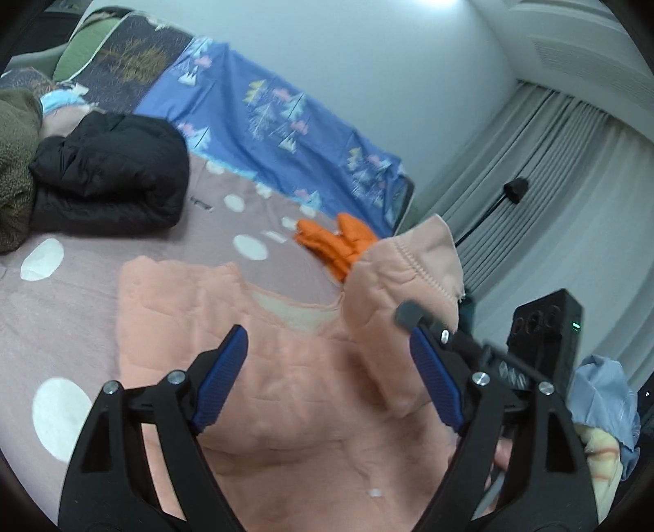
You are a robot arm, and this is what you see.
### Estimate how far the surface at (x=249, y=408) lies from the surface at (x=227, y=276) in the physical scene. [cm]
16.9 centimeters

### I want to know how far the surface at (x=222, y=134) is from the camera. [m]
0.859 meters

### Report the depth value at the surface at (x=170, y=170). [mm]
268 millimeters

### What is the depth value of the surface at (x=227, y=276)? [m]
0.295 meters

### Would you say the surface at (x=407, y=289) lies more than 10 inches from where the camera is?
No

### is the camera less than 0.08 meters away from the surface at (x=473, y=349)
No

